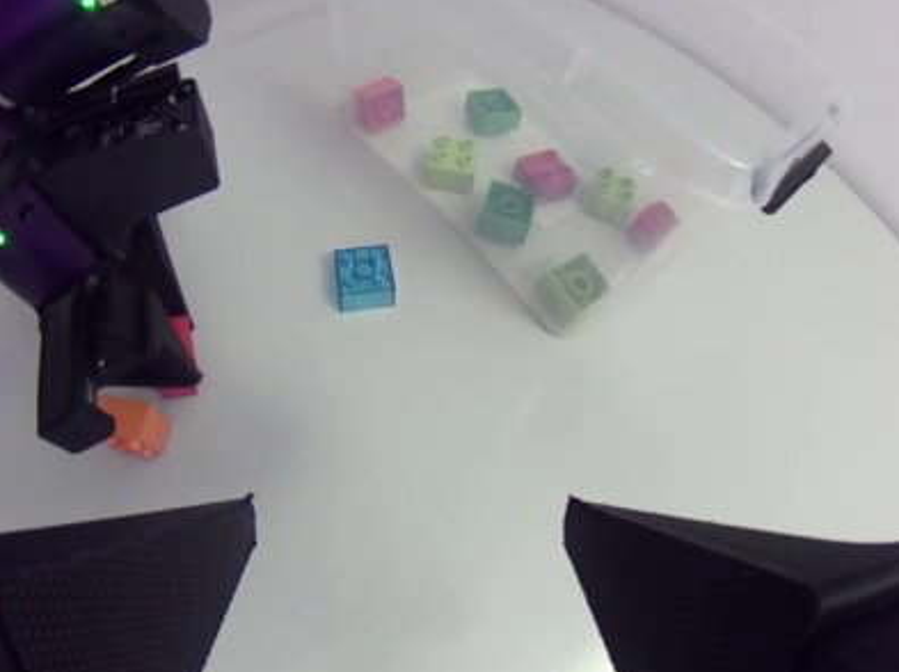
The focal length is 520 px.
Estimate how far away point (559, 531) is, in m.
0.256
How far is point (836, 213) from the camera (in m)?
0.391
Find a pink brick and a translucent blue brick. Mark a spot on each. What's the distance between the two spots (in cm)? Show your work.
Pink brick: at (541, 172), depth: about 21.5 cm
Translucent blue brick: at (362, 264), depth: about 28.8 cm
Gap across the image: about 9.0 cm
Depth gap = 28.8 - 21.5 = 7.3 cm
Straight-line distance = sqrt(gap across the image^2 + depth gap^2) = sqrt(9.0^2 + 7.3^2) = 11.6 cm
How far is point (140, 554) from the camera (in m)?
0.062
